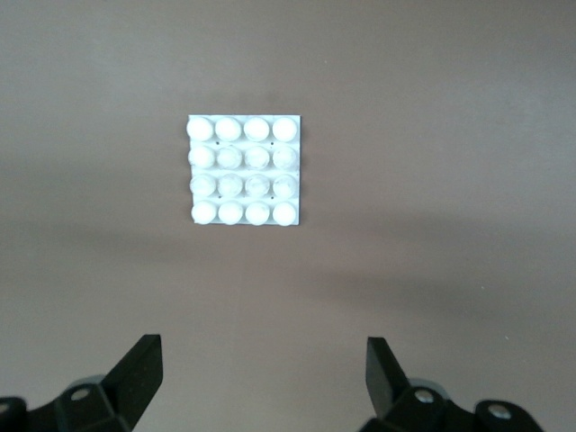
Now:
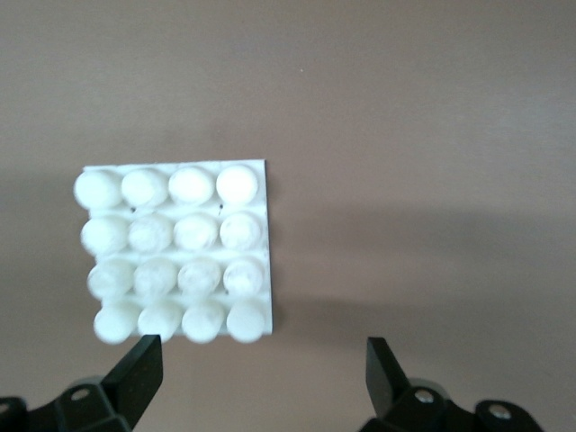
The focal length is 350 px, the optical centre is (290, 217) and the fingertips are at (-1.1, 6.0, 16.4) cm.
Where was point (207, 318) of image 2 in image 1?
[262, 209]
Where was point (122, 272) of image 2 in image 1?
[212, 180]
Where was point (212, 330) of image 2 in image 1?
[264, 218]
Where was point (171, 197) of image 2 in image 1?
[244, 135]
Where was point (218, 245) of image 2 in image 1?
[270, 166]
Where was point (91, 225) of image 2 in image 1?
[195, 149]
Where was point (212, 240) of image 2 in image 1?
[267, 163]
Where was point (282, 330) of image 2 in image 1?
[305, 223]
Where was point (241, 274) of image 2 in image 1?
[284, 182]
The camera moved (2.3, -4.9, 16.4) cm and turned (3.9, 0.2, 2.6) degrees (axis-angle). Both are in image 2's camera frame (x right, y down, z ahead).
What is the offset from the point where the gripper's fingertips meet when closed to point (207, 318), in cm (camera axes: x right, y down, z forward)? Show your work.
Match in image 1: (262, 209)
Lens distortion: small
Corrected for the turn = (262, 209) rotated by (-3.9, -0.2, -2.6) degrees = (261, 234)
Disparity in y = 234 - 318 = -84 px
Pixels from centre = 234 - 217 = 17 px
Depth = (focal length * move down - pixels from centre * move ahead) / disparity = (350 * (-4.9) - 17 * 16.4) / (-84) = (-1715 - 278.8) / (-84) = -1993.8 / (-84) = 23.7 cm
Right of the camera = (x - centre x) * depth / focal length = (207 - 290) * 23.7 / 350 = -5.6 cm
Down from the camera = (y - centre y) * depth / focal length = (318 - 217) * 23.7 / 350 = 6.8 cm
From the fingertips = (right, down, depth) - fingertips = (-5.6, 6.8, 23.7) - (-1.1, 6.0, 16.4) = (-4.5, 0.8, 7.3) cm
Between the fingers? no
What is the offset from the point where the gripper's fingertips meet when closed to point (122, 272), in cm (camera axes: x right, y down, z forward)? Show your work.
Match in image 1: (212, 180)
Lens distortion: small
Corrected for the turn = (212, 180) rotated by (-3.9, -0.2, -2.6) degrees = (210, 208)
Disparity in x = 210 - 122 = 88 px
Pixels from centre = 210 - 290 = -80 px
Depth = (focal length * move right - pixels from centre * move ahead) / disparity = (350 * 2.3 - (-80) * 16.4) / 88 = (805 - (-1312)) / 88 = 2117 / 88 = 24.1 cm
Right of the camera = (x - centre x) * depth / focal length = (122 - 290) * 24.1 / 350 = -11.6 cm
Down from the camera = (y - centre y) * depth / focal length = (272 - 217) * 24.1 / 350 = 3.8 cm
From the fingertips = (right, down, depth) - fingertips = (-11.6, 3.8, 24.1) - (-1.1, 6.0, 16.4) = (-10.5, -2.2, 7.7) cm
Between the fingers? no
